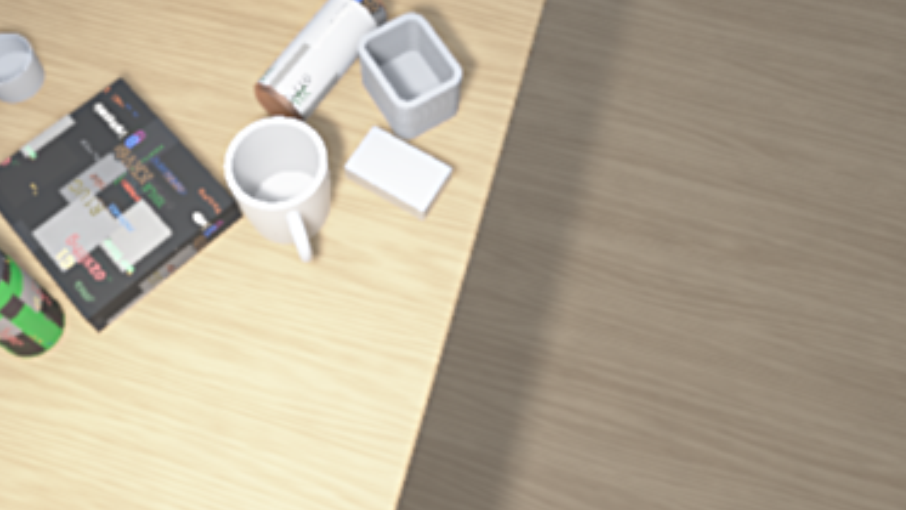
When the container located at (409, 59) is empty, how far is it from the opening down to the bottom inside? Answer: 51 mm
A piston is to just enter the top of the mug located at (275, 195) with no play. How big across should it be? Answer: 69 mm
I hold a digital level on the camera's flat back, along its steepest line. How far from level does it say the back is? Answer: 21°
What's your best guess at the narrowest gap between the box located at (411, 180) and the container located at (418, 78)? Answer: 12 mm
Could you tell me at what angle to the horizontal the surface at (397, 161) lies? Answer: 0°
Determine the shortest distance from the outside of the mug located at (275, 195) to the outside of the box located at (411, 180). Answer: 17 mm
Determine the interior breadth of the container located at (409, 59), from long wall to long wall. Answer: 53 mm
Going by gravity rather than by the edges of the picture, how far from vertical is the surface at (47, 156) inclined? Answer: 90°
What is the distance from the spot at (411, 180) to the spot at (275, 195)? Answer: 117 mm
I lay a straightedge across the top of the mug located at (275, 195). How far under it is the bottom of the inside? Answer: 82 mm
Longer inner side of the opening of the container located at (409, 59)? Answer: 71 mm
